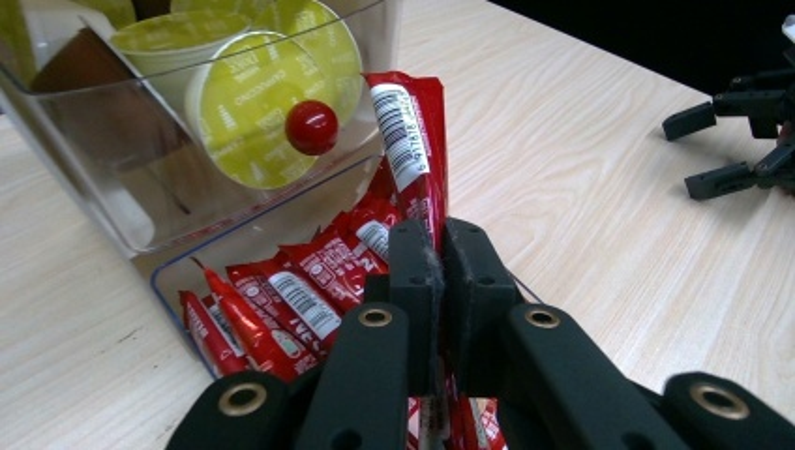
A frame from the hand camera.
Grasp planning: width of the red ball? (in centimeters) 1.6 centimeters
